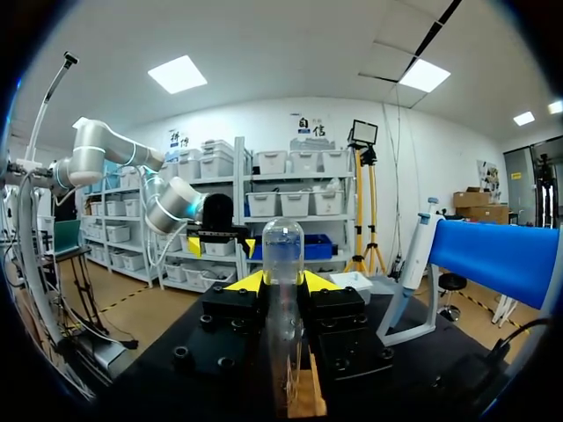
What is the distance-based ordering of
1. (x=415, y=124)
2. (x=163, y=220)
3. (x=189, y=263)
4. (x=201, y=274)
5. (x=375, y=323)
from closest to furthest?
(x=375, y=323), (x=163, y=220), (x=201, y=274), (x=189, y=263), (x=415, y=124)

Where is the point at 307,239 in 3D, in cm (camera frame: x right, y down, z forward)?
(26.3, 40.6, 216.3)

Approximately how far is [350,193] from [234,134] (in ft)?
5.669

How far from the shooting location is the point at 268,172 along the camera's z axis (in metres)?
1.827

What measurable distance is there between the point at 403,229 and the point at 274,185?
1882mm

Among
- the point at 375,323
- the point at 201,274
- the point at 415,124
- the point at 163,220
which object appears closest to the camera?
the point at 375,323

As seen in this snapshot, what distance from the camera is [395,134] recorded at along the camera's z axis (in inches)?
88.87

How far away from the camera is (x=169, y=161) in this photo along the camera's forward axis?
2429 millimetres

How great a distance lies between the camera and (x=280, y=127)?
2355 millimetres

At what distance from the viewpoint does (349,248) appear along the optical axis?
6.585 ft

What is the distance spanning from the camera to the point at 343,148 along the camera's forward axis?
7.543 feet

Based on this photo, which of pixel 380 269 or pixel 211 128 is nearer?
pixel 380 269

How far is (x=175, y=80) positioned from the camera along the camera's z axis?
157.9cm

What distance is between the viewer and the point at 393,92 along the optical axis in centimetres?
195.2

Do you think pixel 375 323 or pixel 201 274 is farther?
pixel 201 274

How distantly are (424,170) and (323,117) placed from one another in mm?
1750

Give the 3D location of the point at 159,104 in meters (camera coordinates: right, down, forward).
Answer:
(-1.917, -1.545, 2.035)

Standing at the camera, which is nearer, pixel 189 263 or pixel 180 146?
pixel 189 263

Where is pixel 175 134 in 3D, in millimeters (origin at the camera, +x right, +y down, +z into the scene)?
(-1763, -1131, 2452)

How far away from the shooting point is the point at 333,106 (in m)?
2.320

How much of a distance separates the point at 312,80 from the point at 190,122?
1926 millimetres

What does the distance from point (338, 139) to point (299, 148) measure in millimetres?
543

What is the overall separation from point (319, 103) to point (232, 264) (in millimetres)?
2462
